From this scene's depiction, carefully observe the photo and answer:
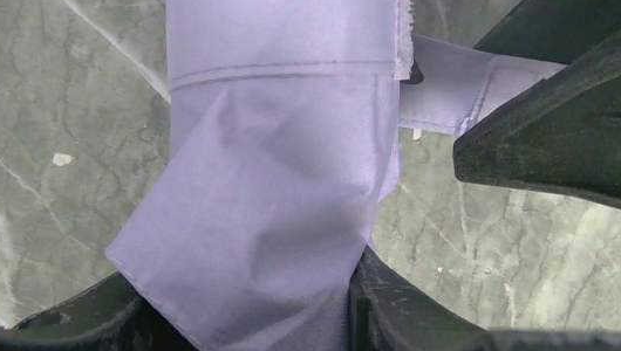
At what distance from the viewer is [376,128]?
0.345ft

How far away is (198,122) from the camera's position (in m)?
0.10

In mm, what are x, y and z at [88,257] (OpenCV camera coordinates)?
(-65, 24, 145)

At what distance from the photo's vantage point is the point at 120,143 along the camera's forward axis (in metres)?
0.14

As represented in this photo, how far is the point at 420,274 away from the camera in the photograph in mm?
174

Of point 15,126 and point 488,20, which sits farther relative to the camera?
point 488,20

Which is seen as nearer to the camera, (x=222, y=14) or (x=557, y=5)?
(x=222, y=14)

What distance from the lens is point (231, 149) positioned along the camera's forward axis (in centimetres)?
9.4

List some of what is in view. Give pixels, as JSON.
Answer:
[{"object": "sewn band", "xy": [285, 1]}]

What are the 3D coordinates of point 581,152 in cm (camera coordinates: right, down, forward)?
(6.1, -0.5, 11.5)

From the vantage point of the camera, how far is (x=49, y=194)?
140 millimetres

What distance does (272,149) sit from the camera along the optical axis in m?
0.10

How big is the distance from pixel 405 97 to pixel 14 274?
0.12m

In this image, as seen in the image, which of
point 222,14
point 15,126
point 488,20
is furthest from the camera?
point 488,20

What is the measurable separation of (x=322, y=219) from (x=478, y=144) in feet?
0.16

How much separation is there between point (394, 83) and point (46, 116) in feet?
0.31

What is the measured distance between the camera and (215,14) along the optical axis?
0.10m

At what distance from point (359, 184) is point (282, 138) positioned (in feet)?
0.06
